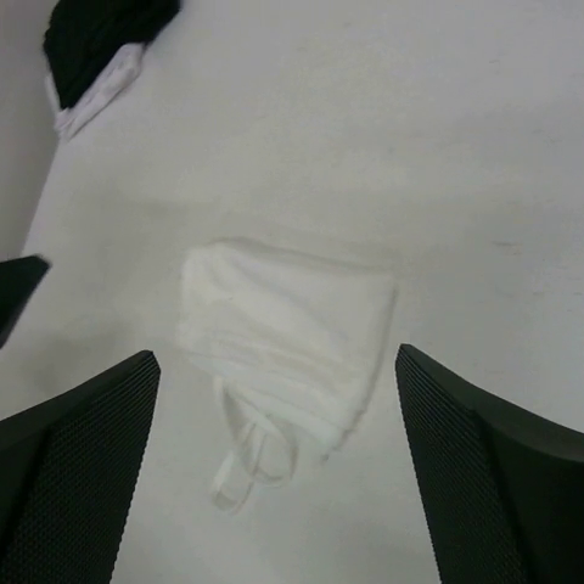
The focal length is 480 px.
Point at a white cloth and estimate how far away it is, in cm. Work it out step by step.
Pixel: (287, 327)
Endpoints: (237, 507), (296, 254)
Size in the image = sqrt((296 - 237)**2 + (507 - 254)**2) = 260 px
Actual size ~ 18.0 cm
Distance from the camera = focal length * actual size / size in the image = 480 * 18.0 / 260 = 33.2 cm
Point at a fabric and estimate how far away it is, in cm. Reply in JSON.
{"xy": [88, 31], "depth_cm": 58.3}
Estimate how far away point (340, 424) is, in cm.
29.2
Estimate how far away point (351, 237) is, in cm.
32.2
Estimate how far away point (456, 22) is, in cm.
31.1
